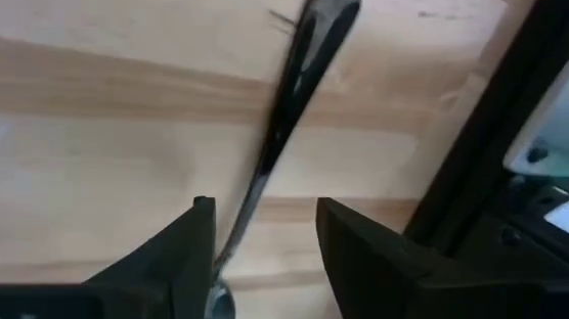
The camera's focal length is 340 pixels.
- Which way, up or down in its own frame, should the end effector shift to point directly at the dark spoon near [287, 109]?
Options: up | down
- up
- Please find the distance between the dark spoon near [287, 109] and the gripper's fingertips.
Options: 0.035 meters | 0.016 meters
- 0.035 meters
